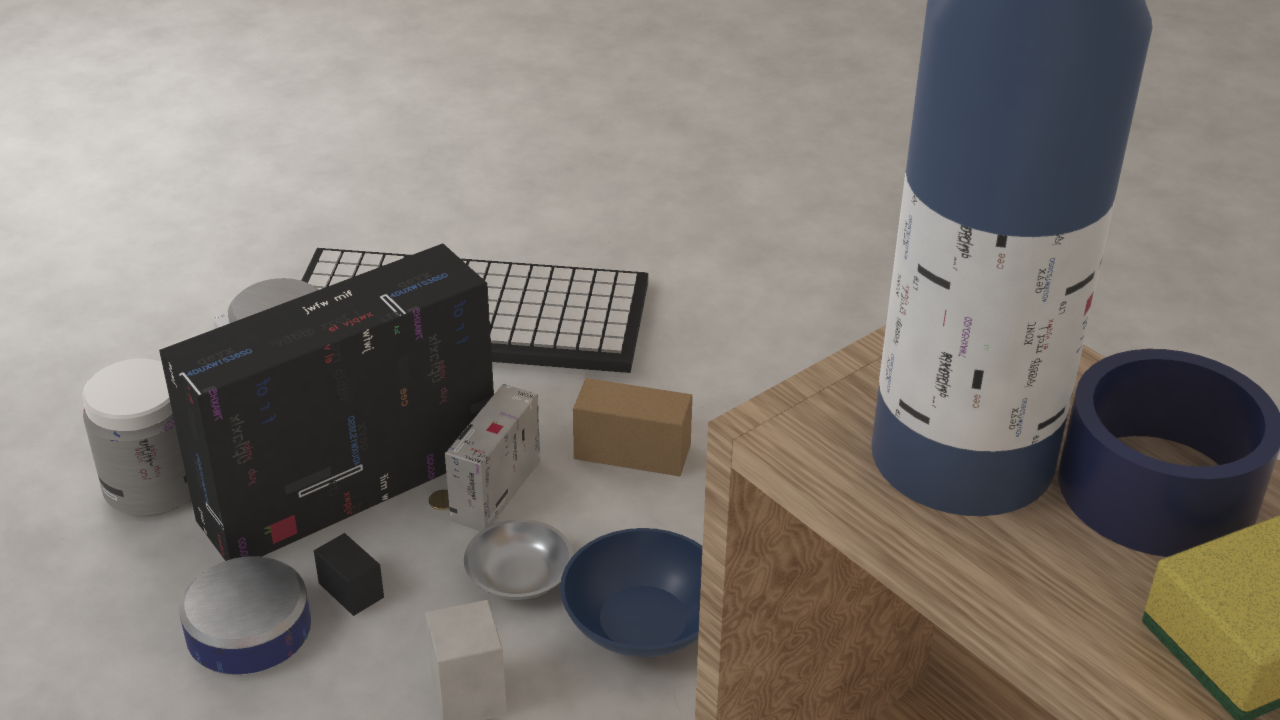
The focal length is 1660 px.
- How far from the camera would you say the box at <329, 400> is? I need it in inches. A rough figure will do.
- 46 inches.
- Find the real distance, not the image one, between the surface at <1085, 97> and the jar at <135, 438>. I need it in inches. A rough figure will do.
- 31 inches.
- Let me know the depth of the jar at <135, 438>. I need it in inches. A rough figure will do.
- 47 inches.
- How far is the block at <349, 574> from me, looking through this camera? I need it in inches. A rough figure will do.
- 45 inches.
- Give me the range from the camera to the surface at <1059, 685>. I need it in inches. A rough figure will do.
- 27 inches.
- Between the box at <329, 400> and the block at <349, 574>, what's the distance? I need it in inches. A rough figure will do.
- 5 inches.
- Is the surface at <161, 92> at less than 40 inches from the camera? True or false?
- False.
